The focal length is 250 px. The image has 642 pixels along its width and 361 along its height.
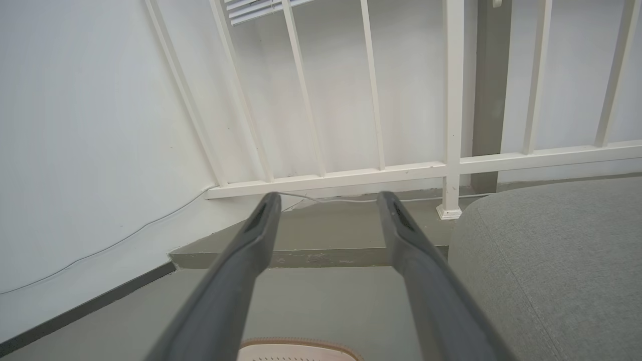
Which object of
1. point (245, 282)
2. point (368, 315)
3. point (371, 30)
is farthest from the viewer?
point (371, 30)

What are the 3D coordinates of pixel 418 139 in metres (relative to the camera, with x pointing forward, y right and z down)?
(0.923, 0.366, -0.153)

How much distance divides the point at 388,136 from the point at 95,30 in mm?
951

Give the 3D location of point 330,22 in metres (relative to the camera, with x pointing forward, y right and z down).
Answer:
(0.810, 0.033, -0.526)

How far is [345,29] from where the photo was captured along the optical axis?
812mm

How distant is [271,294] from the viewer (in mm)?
724

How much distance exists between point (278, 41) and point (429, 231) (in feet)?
2.621

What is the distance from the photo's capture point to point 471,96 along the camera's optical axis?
83.0 centimetres

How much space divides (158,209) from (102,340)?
1.339 ft

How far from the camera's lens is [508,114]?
0.773 metres

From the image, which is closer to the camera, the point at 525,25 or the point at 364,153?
the point at 525,25

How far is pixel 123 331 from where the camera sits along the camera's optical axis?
0.701 metres

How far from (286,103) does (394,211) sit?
0.911 m

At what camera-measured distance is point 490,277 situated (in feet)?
1.019

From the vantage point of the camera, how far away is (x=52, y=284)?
2.377ft

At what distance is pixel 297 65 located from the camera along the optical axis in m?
0.660

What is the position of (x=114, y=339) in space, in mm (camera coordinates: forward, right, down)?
(684, -601, 462)

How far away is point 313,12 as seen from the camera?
80.5 centimetres

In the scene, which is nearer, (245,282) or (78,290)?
(245,282)

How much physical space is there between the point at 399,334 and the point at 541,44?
2.415ft

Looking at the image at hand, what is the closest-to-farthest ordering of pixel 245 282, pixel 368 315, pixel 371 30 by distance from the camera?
pixel 245 282 → pixel 368 315 → pixel 371 30

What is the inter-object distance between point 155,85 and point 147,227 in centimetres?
47.2
